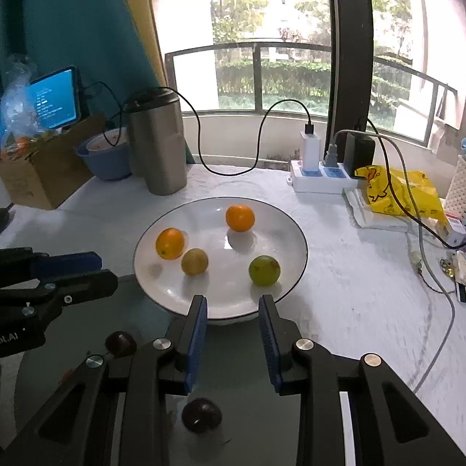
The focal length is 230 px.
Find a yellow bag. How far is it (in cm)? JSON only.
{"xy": [398, 192], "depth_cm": 23.2}
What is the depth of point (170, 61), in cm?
145.5
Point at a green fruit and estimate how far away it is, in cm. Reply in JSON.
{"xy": [264, 270], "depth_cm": 19.9}
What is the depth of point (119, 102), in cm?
44.6
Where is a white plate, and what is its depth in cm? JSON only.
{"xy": [283, 225], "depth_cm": 25.4}
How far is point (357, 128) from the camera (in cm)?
28.4
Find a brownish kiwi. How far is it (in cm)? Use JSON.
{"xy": [195, 261], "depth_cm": 21.7}
